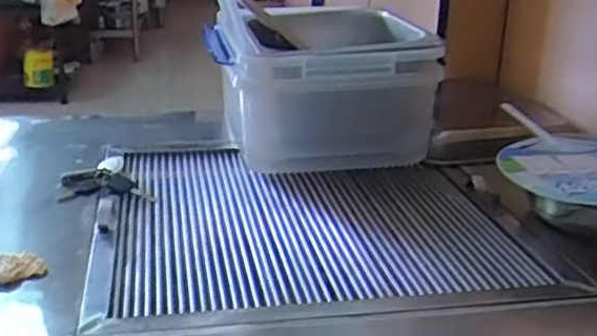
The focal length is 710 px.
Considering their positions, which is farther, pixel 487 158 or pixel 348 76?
pixel 487 158

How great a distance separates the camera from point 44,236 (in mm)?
816

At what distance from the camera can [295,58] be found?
3.120 feet

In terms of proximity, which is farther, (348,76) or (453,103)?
(453,103)

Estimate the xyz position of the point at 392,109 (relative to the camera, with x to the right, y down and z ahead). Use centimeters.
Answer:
(13.1, -8.2, 100.5)

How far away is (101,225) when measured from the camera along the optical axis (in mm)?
806

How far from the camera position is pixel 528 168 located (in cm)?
83.7

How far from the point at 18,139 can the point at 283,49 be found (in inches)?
19.16

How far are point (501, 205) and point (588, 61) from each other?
16.35 inches

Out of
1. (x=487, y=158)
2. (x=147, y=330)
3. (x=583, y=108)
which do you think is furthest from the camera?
(x=583, y=108)

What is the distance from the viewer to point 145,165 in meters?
1.061

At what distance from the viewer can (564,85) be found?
1218 millimetres

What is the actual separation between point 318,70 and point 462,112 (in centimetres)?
59.2

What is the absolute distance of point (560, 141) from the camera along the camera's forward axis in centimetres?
95.3

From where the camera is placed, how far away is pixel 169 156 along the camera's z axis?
1.068 metres

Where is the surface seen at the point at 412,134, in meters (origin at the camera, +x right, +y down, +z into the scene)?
(0.165, -0.048, 1.039)

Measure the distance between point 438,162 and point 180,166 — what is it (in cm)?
38.6

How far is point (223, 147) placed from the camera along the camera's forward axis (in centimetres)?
110.8

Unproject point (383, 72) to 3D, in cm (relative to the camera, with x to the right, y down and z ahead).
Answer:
(11.5, -12.9, 97.4)

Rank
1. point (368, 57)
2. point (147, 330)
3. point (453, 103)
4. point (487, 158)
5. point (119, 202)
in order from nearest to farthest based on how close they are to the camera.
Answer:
point (147, 330) → point (119, 202) → point (368, 57) → point (487, 158) → point (453, 103)

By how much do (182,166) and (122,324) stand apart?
0.466 metres

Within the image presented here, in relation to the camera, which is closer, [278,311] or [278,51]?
[278,311]

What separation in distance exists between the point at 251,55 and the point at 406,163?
0.282m
